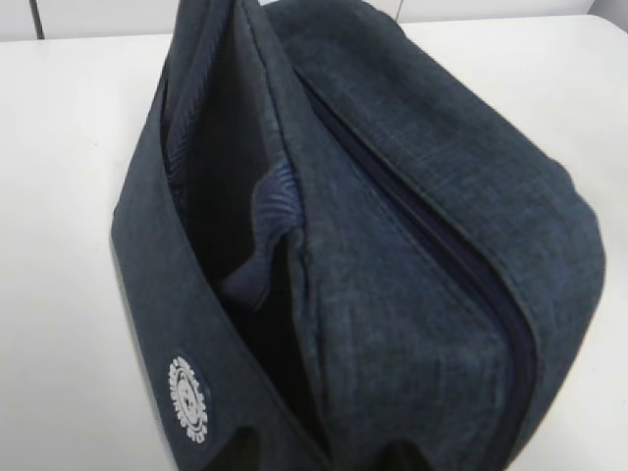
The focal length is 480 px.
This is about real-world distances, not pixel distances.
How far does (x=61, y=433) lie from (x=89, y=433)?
12mm

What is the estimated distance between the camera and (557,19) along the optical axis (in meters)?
0.709

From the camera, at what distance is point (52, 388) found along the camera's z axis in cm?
22.6

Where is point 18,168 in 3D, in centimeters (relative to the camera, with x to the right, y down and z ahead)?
(-19.9, -3.5, 32.9)

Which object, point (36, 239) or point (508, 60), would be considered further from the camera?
point (508, 60)

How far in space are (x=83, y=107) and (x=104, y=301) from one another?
0.649 ft

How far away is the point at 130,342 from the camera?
249 millimetres

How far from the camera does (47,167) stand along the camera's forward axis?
33.5 cm

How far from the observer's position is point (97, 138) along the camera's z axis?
365mm

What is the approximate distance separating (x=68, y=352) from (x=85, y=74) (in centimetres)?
27.7

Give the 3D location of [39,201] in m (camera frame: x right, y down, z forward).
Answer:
(-0.174, -0.012, 0.310)

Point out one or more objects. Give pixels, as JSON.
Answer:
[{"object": "white round logo", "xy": [187, 396]}]

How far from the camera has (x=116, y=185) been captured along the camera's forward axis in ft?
1.087

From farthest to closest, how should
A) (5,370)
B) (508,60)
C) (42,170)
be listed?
(508,60)
(42,170)
(5,370)

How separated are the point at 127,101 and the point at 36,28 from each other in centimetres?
12.0

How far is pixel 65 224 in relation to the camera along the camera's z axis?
0.300 meters

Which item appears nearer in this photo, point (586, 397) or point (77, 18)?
point (586, 397)

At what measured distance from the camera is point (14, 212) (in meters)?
0.299
